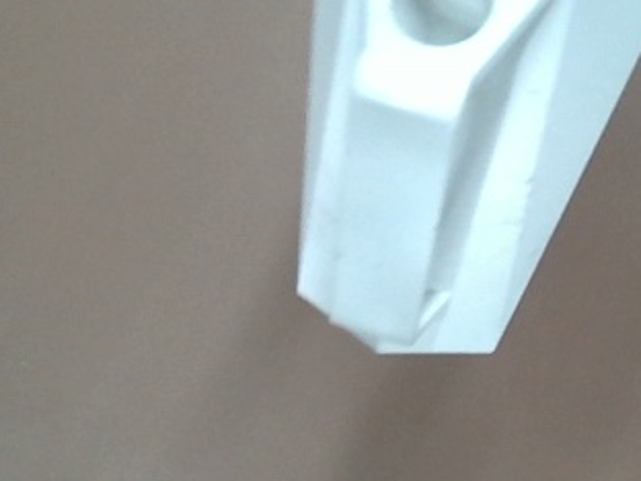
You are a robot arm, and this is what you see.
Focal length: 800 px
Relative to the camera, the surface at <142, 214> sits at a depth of 60.0 cm.
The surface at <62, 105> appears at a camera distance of 61.2 cm.
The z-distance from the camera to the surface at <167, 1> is 61.8 cm.
